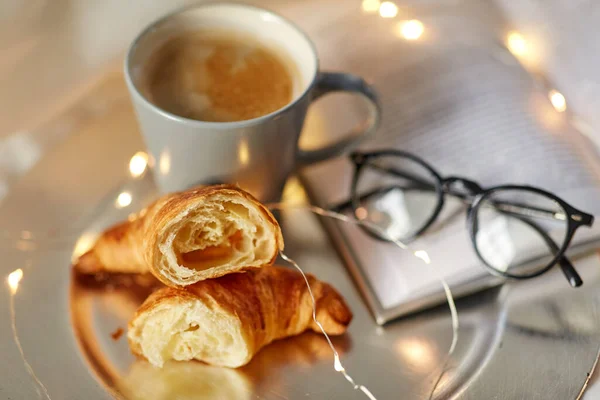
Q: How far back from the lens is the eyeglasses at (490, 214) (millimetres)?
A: 493 millimetres.
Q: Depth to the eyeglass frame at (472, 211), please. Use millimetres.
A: 479 millimetres.
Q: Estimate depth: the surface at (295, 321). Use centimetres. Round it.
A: 43 centimetres.
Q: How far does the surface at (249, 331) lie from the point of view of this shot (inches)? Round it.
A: 16 inches.
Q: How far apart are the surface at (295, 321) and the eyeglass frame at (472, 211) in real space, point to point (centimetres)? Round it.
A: 12 centimetres.
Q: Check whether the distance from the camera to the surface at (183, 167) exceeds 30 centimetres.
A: Yes.
